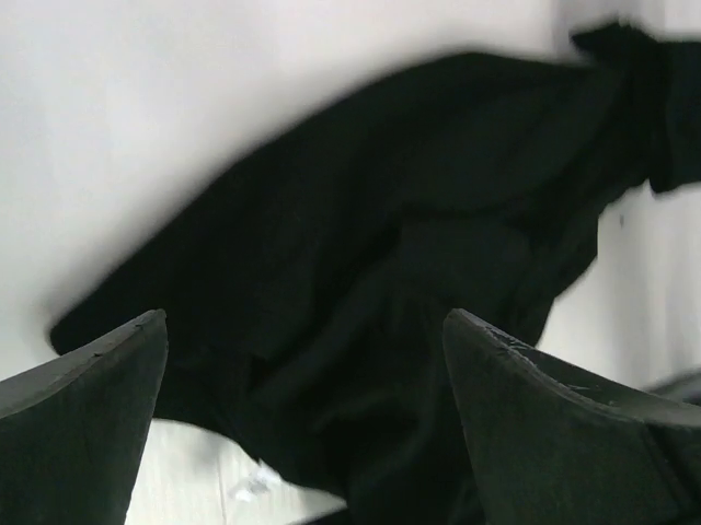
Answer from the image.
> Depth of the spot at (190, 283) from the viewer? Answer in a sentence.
That's 21.1 centimeters.
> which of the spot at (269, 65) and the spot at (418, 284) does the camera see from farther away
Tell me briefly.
Probably the spot at (418, 284).
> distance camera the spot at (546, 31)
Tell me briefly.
Roughly 35.3 centimeters.
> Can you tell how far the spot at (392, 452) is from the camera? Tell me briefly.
Looks like 26.8 centimeters.
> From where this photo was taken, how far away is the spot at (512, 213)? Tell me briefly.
About 32.2 centimeters from the camera.
